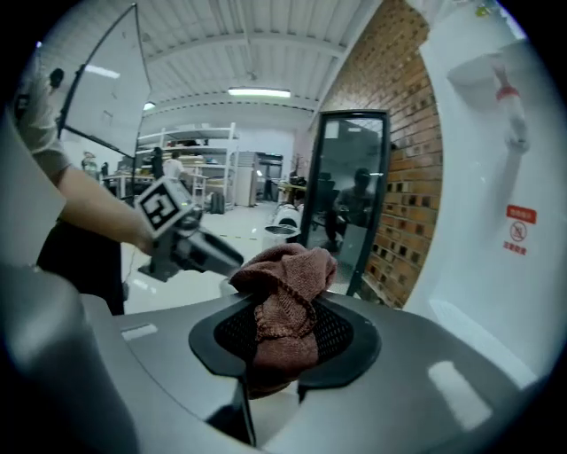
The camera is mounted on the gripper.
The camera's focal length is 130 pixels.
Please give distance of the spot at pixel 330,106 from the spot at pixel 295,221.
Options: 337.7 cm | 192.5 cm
192.5 cm
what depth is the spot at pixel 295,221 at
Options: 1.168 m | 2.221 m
1.168 m
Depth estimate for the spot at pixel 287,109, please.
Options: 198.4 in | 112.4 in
112.4 in
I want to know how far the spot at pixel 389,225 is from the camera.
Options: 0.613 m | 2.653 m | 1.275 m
0.613 m
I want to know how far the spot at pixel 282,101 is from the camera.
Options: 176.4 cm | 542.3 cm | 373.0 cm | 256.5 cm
256.5 cm
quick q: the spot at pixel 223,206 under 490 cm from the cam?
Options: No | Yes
Yes
